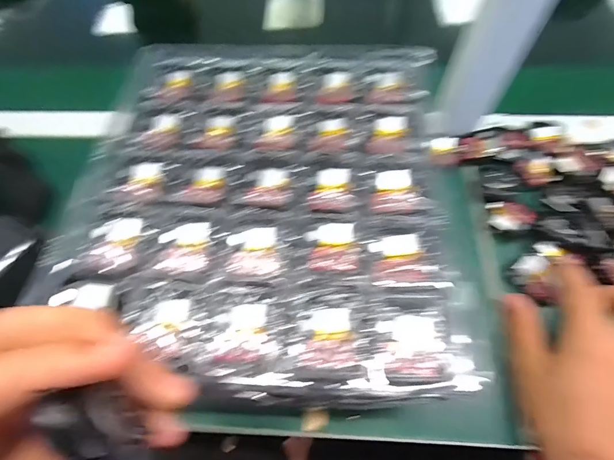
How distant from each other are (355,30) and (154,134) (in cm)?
59.0

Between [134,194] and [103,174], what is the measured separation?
3.4 cm

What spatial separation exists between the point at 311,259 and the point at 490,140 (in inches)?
10.77

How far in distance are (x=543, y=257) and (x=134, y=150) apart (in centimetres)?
36.6

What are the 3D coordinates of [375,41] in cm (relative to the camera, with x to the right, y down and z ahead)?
(14.5, -40.2, 70.2)

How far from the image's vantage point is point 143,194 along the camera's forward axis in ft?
0.812

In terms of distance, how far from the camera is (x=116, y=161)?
10.19 inches

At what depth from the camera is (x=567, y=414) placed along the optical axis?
223 millimetres

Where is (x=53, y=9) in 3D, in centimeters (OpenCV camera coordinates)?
(-68.8, -59.8, 89.3)

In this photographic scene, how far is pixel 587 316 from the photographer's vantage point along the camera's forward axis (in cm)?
24.4

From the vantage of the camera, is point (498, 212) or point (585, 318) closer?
point (585, 318)

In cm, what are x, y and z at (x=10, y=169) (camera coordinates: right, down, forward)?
(-35.9, -7.3, 39.9)

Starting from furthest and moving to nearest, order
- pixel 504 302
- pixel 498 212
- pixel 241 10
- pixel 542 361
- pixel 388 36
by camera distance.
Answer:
1. pixel 241 10
2. pixel 388 36
3. pixel 498 212
4. pixel 504 302
5. pixel 542 361

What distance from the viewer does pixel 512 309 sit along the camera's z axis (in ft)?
0.916

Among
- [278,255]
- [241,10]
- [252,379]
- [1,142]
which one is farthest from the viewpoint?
[241,10]

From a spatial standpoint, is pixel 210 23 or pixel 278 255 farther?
pixel 210 23

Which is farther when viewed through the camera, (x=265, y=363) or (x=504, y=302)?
(x=504, y=302)

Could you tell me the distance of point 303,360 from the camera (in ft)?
0.627

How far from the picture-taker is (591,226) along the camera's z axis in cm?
30.2

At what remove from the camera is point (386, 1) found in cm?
63.0

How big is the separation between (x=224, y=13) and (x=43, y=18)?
48.9cm

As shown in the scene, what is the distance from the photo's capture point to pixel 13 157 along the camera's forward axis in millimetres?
400

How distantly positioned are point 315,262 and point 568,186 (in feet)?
0.964
